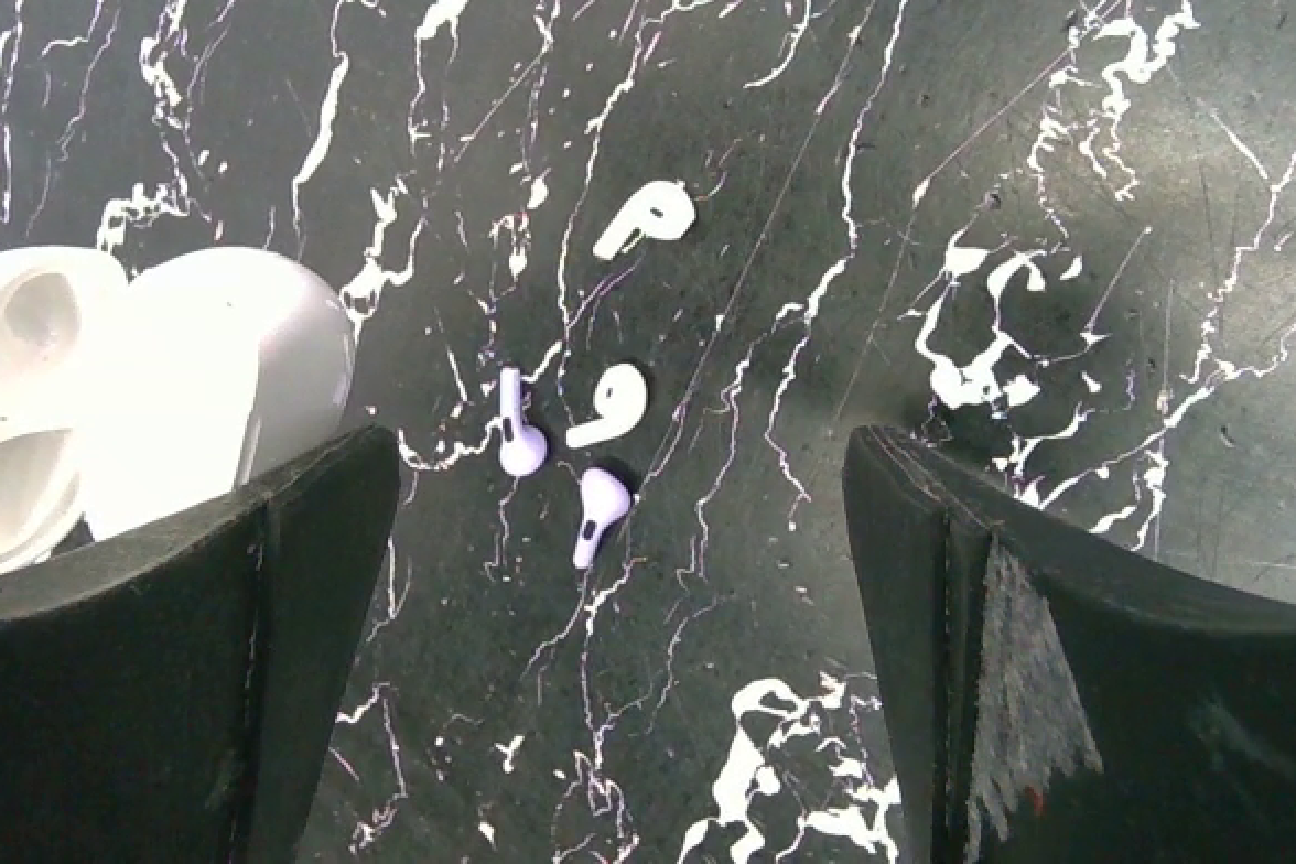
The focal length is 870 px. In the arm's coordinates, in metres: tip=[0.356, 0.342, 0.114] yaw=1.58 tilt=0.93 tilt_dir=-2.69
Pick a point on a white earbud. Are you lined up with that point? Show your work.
White earbud: at (523, 444)
Where the gripper would land, going straight down: (799, 386)
Error right in the picture ≈ -0.082 m
Error up in the picture ≈ -0.021 m
Picture right, in the arm's axes = (cos(yaw), sin(yaw)) = (cos(1.58), sin(1.58)) = (-0.009, 1.000)
Picture up, in the arm's axes = (-sin(yaw), cos(yaw)) = (-1.000, -0.009)
Move = error right × picture right + error up × picture up = -0.082 × (-0.009, 1.000) + (-0.021) × (-1.000, -0.009) = (0.022, -0.082) m
Goal = tip + move = (0.356, 0.342) + (0.022, -0.082) = (0.378, 0.260) m
Length of the move = √(0.022² + (-0.082)²) = 0.085 m
Lined up (within 0.02 m)? 0.085 ≥ 0.02, so no
